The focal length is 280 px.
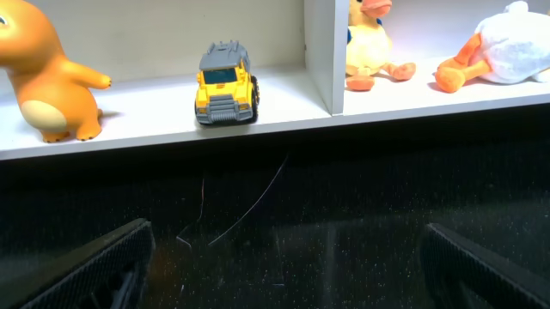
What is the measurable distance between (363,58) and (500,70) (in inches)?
5.67

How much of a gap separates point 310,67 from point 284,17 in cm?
9.1

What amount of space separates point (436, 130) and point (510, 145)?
9.1 cm

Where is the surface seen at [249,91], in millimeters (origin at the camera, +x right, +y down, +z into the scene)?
(-18, -60, 260)

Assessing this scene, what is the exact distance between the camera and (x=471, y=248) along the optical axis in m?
0.076

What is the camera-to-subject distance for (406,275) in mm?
243

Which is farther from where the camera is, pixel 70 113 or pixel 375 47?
pixel 375 47

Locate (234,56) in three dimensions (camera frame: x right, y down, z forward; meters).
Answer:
(-0.032, -0.090, 0.253)

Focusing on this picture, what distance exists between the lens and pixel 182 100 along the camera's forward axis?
0.366 metres

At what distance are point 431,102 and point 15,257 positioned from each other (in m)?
0.473

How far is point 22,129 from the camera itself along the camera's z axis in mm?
337

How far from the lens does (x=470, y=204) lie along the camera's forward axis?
303 millimetres

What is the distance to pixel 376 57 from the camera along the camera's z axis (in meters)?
0.336

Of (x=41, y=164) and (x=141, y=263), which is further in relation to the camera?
(x=41, y=164)

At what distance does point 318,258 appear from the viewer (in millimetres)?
265

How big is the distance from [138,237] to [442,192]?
1.103 ft

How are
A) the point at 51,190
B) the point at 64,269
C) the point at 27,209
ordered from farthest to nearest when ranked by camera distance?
the point at 51,190 > the point at 27,209 > the point at 64,269

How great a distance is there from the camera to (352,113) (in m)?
0.295

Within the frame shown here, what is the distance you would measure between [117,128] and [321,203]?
0.819 feet

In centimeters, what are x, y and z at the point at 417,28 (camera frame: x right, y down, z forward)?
(20.8, -17.7, 38.7)

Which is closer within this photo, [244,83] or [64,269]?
[64,269]

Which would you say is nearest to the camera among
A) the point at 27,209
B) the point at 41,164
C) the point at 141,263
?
the point at 141,263

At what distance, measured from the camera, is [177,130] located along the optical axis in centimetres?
30.1
